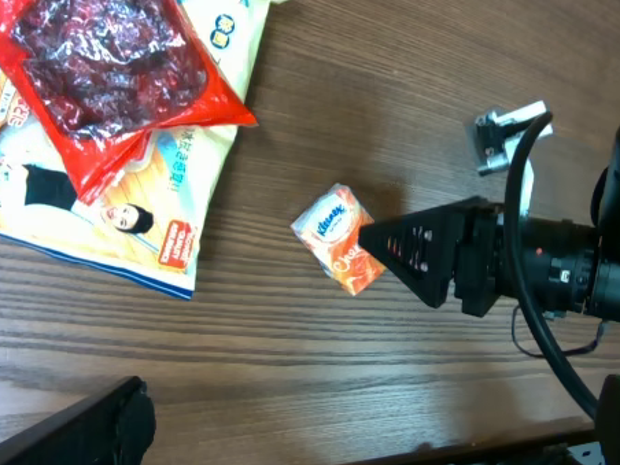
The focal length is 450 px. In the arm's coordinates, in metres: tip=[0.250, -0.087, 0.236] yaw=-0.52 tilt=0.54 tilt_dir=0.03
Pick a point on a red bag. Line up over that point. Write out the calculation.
Red bag: at (102, 56)
Where the gripper would land: (210, 230)
Error right in the picture ≈ -0.055 m
Error up in the picture ≈ 0.100 m
Picture right, in the arm's axes = (cos(yaw), sin(yaw)) = (cos(-0.52), sin(-0.52)) = (0.868, -0.497)
Picture up, in the arm's axes = (-sin(yaw), cos(yaw)) = (0.497, 0.868)
Move = error right * picture right + error up * picture up = -0.055 * (0.868, -0.497) + 0.100 * (0.497, 0.868) = (0.002, 0.114) m
Goal = tip + move = (0.250, -0.087) + (0.002, 0.114) = (0.252, 0.027) m
Distance to move = sqrt(0.002^2 + 0.114^2) = 0.114 m
Lined up already (within 0.02 m)? 0.114 >= 0.02, so no
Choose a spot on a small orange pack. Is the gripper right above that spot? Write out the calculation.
Small orange pack: at (327, 227)
Where the gripper would land: (210, 230)
Error right in the picture ≈ 0.077 m
Error up in the picture ≈ 0.002 m
Picture right, in the arm's axes = (cos(yaw), sin(yaw)) = (cos(-0.52), sin(-0.52)) = (0.868, -0.497)
Picture up, in the arm's axes = (-sin(yaw), cos(yaw)) = (0.497, 0.868)
Move = error right * picture right + error up * picture up = 0.077 * (0.868, -0.497) + 0.002 * (0.497, 0.868) = (0.068, -0.037) m
Goal = tip + move = (0.250, -0.087) + (0.068, -0.037) = (0.318, -0.124) m
Distance to move = sqrt(0.068^2 + (-0.037)^2) = 0.077 m
Lined up (within 0.02 m)? 0.077 >= 0.02, so no
